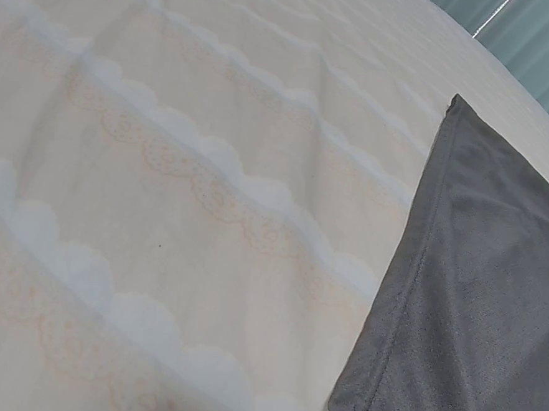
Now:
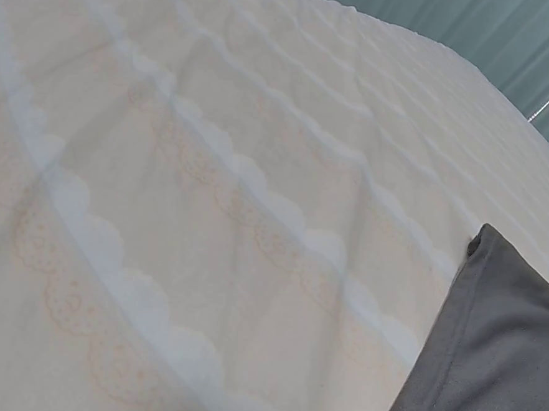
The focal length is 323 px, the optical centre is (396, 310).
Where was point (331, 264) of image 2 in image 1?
[308, 112]
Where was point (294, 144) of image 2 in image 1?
[264, 40]
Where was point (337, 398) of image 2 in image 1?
[326, 191]
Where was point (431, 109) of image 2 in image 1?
[373, 20]
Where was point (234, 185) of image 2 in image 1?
[227, 63]
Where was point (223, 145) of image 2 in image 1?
[211, 40]
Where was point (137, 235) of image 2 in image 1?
[163, 90]
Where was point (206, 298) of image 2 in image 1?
[222, 125]
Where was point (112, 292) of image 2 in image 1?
[152, 121]
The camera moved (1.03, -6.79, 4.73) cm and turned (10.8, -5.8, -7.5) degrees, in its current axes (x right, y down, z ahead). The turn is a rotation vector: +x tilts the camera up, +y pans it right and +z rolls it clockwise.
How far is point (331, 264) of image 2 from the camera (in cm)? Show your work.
In image 1: (308, 112)
Lens distortion: too large to triangulate
Estimated depth ≈ 14.9 cm
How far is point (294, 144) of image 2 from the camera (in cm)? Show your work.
In image 1: (264, 40)
Lens distortion: too large to triangulate
Estimated depth ≈ 17.8 cm
